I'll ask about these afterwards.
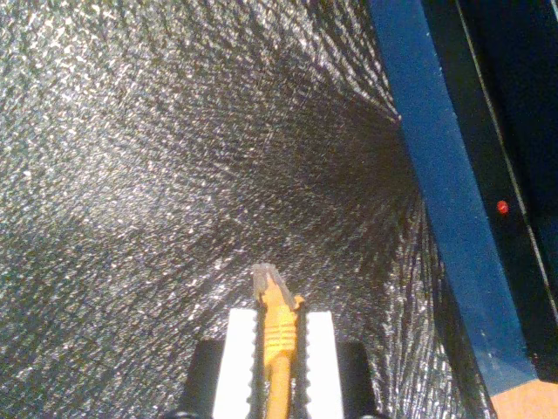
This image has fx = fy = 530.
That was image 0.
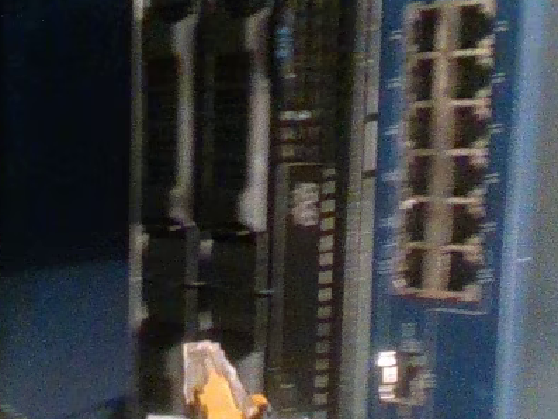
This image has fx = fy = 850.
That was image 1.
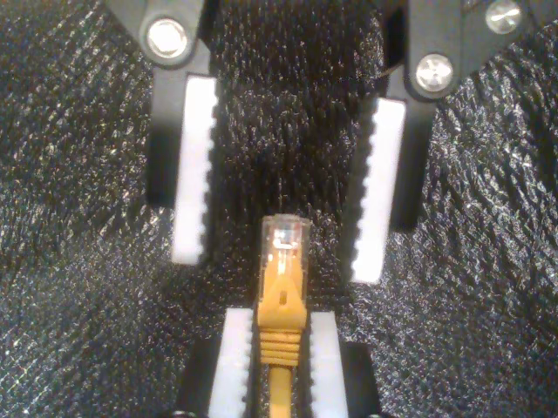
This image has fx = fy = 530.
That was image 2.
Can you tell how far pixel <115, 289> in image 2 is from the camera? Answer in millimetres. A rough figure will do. 359 mm
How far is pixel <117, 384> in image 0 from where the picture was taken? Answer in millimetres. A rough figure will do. 324 mm
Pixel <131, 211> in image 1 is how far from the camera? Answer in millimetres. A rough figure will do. 302 mm
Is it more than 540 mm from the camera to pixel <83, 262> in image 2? No
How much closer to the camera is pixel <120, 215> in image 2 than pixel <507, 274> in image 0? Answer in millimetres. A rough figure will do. 84 mm
